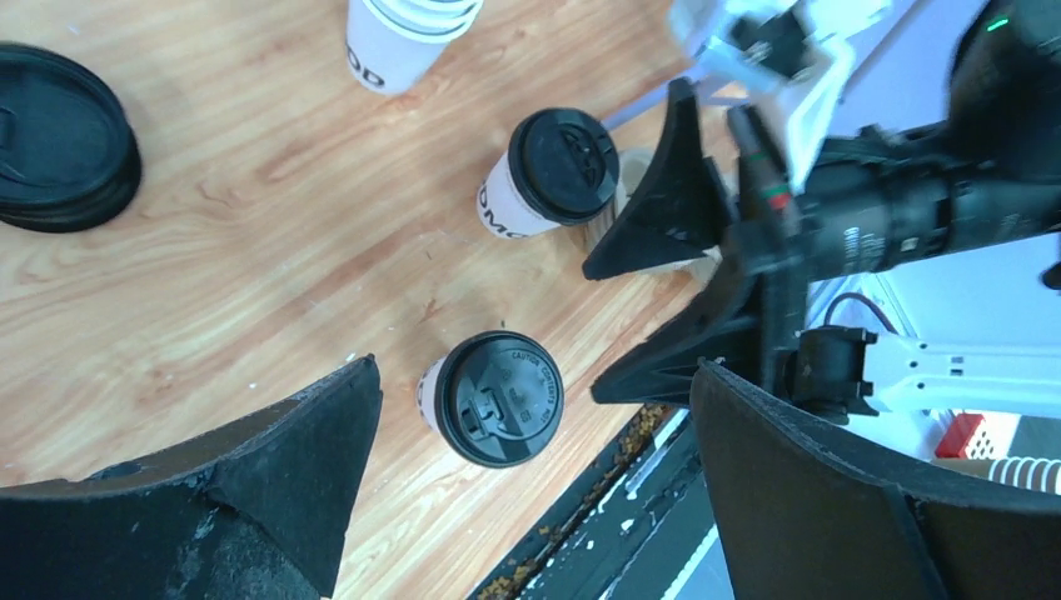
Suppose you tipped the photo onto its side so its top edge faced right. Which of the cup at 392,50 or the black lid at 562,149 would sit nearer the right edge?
The cup.

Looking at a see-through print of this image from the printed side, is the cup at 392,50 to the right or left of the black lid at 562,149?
Left.

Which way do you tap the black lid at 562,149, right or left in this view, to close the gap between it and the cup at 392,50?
Left.

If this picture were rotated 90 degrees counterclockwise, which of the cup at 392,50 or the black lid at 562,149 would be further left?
The cup.

